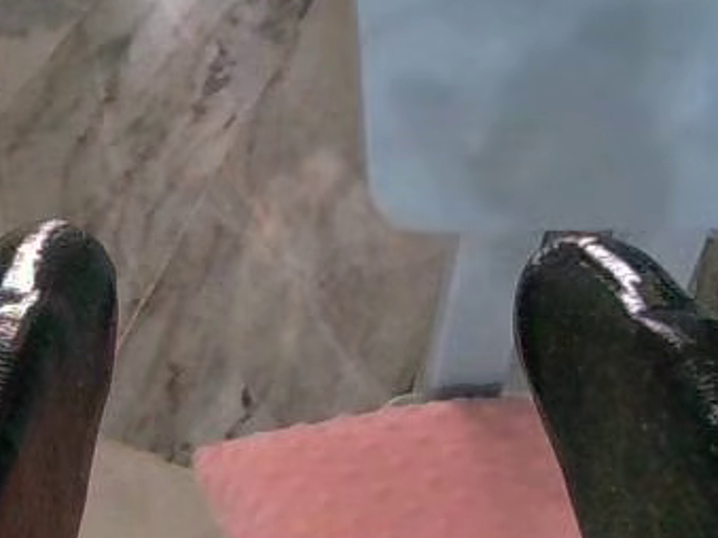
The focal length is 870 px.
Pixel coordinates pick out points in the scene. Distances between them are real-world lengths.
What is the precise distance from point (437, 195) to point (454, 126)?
3.8 cm

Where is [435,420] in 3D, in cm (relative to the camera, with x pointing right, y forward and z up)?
(3.9, 47.8, -8.1)

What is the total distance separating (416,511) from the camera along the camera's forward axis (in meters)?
0.449

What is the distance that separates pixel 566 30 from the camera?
36.2 cm

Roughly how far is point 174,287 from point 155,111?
265 millimetres

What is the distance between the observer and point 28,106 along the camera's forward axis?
1062 millimetres

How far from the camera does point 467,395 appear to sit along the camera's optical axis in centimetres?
50.5

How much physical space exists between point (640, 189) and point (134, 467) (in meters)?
0.589

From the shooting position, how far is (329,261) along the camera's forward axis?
980 mm

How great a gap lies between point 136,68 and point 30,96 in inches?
5.63

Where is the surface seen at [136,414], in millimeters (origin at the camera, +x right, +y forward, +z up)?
(-224, 863, -146)

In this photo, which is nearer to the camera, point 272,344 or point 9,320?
point 9,320

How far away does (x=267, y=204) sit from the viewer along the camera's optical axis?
3.321 ft

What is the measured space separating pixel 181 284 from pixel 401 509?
549mm

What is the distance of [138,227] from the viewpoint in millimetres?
976

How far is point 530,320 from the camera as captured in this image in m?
0.125

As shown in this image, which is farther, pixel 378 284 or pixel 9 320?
pixel 378 284

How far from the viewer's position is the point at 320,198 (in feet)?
3.366

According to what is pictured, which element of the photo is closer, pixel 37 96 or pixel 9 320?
pixel 9 320

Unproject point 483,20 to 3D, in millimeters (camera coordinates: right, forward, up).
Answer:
(50, 355, 102)

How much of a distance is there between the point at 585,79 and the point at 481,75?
4.5 centimetres
